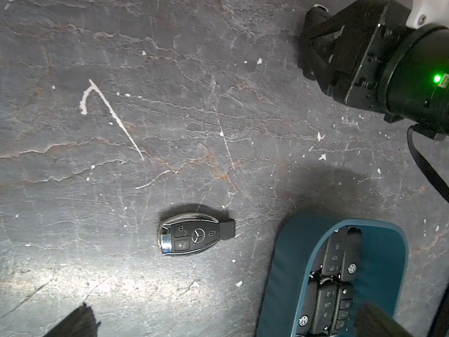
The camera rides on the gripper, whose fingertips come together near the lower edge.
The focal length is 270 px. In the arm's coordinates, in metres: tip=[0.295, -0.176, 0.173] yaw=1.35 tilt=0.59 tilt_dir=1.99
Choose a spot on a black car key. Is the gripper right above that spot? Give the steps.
Black car key: pixel (344, 297)
Spot straight below the gripper: (138, 212)
Error right in the picture ≈ 0.247 m
Error up in the picture ≈ -0.131 m
Picture right, in the arm's axes = (cos(yaw), sin(yaw)) = (cos(1.35), sin(1.35)) = (0.219, 0.976)
Picture up, in the arm's axes = (-sin(yaw), cos(yaw)) = (-0.976, 0.219)
Move = error right · picture right + error up · picture up = 0.247 · (0.219, 0.976) + (-0.131) · (-0.976, 0.219) = (0.182, 0.212) m
New position = tip + move = (0.295, -0.176) + (0.182, 0.212) = (0.477, 0.036) m
Length of the move = √(0.182² + 0.212²) = 0.279 m
Lined up (within 0.02 m)? 0.279 ≥ 0.02, so no
